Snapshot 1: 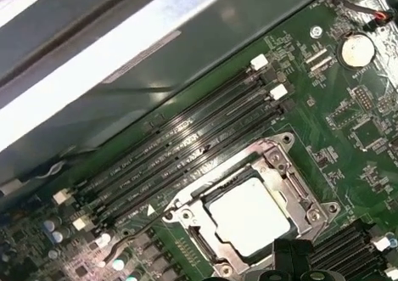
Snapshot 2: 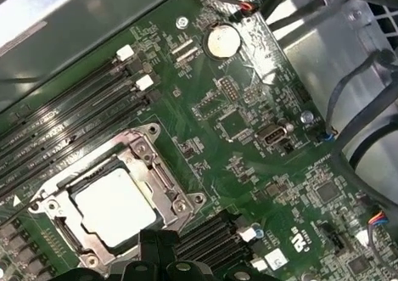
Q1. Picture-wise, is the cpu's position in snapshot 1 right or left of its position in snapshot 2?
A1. right

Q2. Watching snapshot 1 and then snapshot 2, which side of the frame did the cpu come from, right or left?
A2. right

